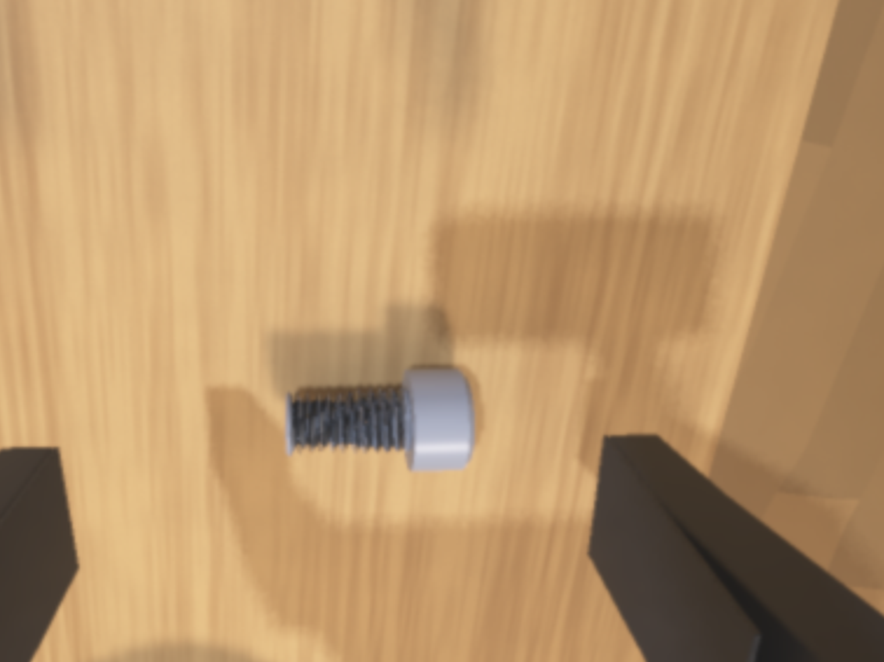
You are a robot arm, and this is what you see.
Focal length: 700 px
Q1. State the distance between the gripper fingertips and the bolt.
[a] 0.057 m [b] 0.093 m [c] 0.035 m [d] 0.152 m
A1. a

